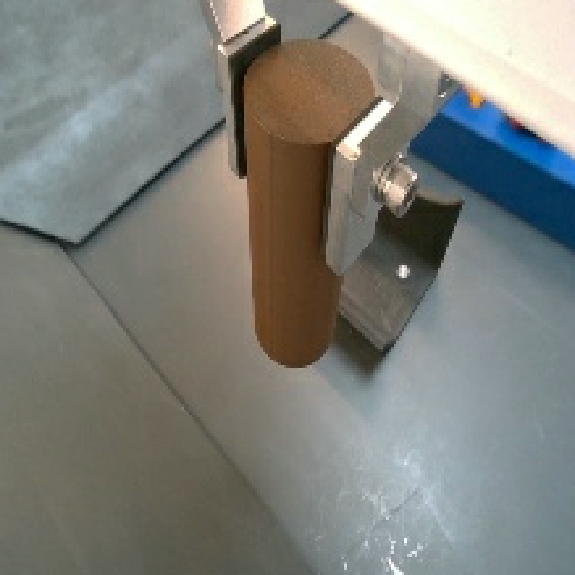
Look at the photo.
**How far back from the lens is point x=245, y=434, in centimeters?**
31.9 centimeters

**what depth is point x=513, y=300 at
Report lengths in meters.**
0.368 meters

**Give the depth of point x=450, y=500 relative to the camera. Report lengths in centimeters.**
29.7 centimeters

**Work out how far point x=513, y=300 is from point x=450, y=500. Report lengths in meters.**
0.153 meters

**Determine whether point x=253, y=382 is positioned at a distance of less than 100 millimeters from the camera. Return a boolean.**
false

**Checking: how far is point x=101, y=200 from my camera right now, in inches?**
15.9 inches

